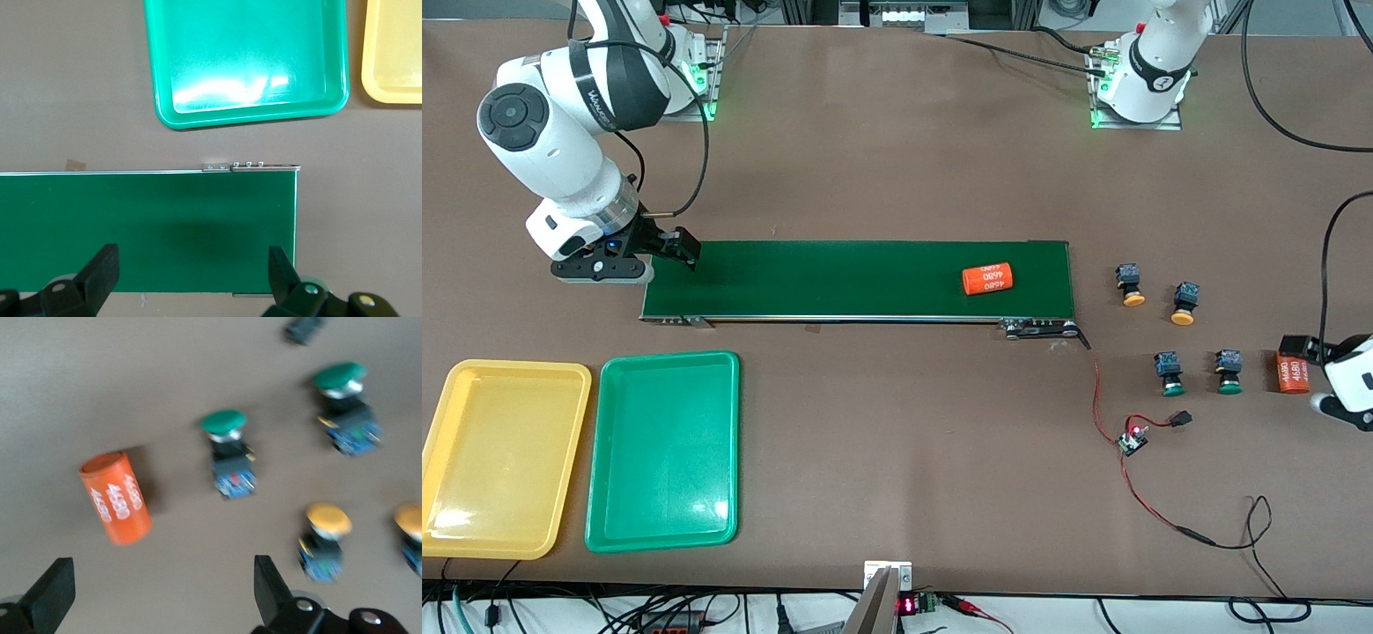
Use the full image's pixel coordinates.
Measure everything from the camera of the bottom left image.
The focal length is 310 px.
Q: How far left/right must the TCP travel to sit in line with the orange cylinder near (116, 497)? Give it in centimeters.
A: Left by 5.2 centimeters
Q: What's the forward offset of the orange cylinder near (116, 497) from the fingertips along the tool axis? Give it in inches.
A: 4.4 inches
